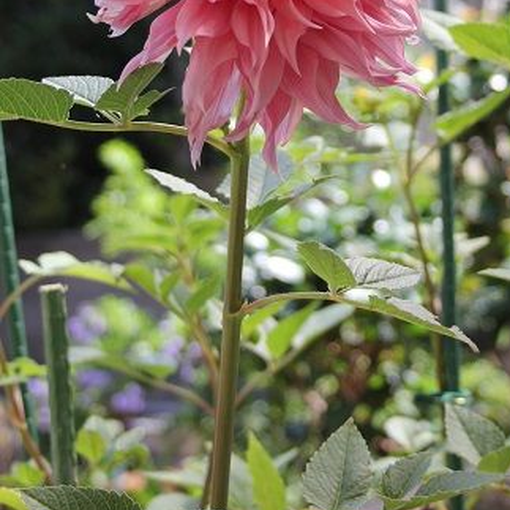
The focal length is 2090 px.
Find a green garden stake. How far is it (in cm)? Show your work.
Pixel: (59, 382)
Endpoints: (52, 285), (65, 482)
Apparent span = sqrt((65 - 52)**2 + (482 - 285)**2) = 197 px
Real span ~ 11.2 cm
Distance from the camera = focal length * real span / apparent span = 2090 * 11.2 / 197 = 118.8 cm
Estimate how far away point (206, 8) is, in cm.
95.2
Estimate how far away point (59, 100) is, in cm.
101.2
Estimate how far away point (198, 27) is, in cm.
94.5
